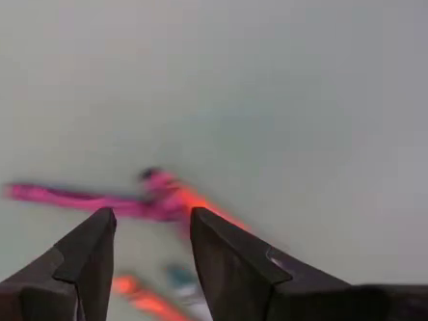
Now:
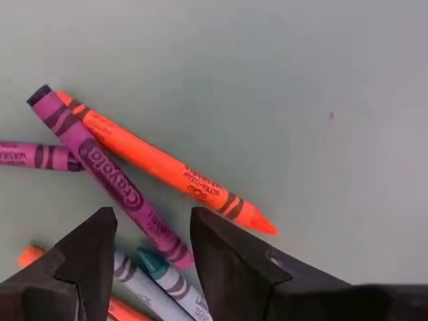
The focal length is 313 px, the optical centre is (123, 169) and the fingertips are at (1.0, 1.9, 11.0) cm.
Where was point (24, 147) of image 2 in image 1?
[132, 203]
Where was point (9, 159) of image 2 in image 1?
[121, 211]
